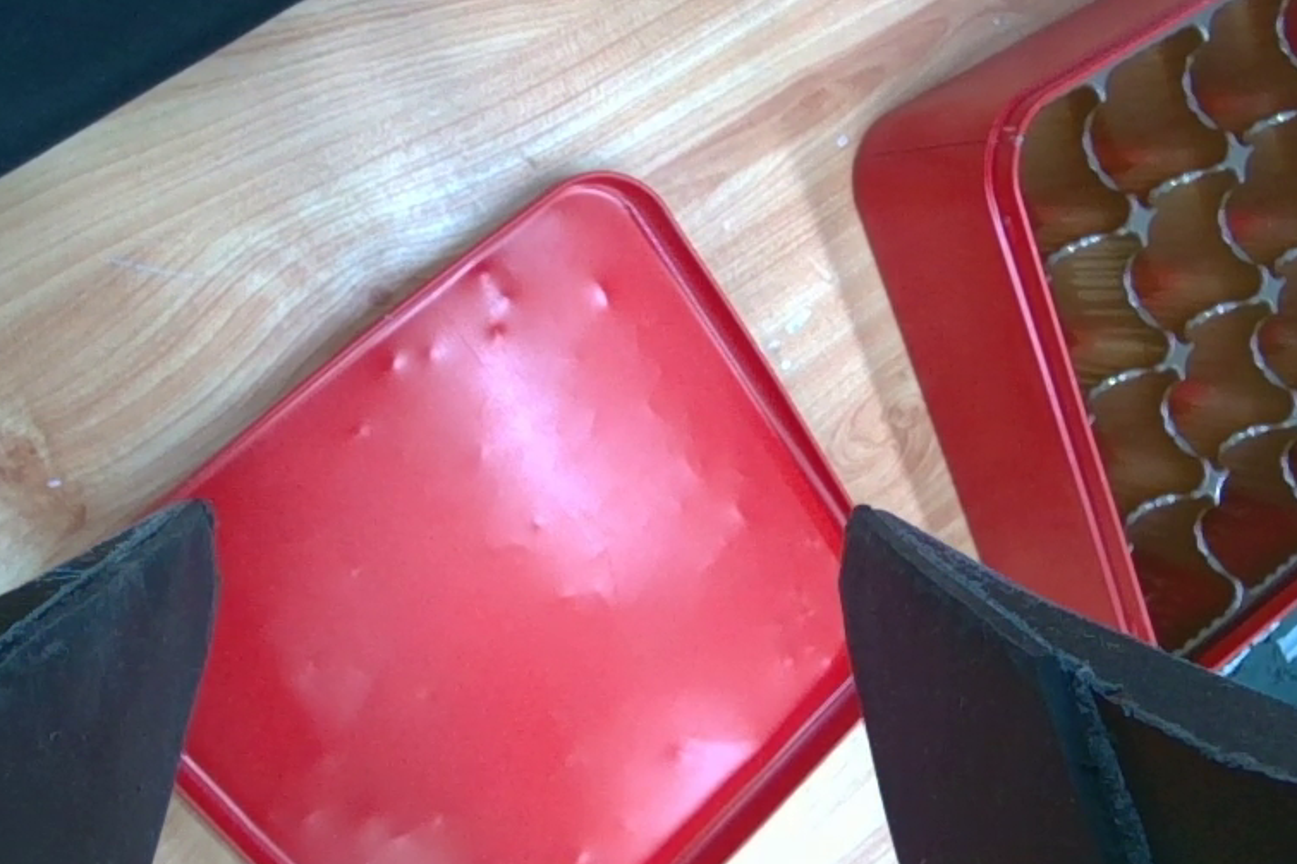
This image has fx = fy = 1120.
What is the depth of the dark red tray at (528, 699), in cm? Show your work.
Actual size ≈ 19.1 cm
Edge pixels: (246, 856), (789, 403)
Apparent size = sqrt((789 - 246)^2 + (856 - 403)^2) = 707 px
Depth = focal length * actual size / apparent size = 1120 * 19.1 / 707 = 30.3 cm
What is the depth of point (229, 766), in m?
0.277
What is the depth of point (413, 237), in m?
0.281
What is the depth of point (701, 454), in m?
0.319
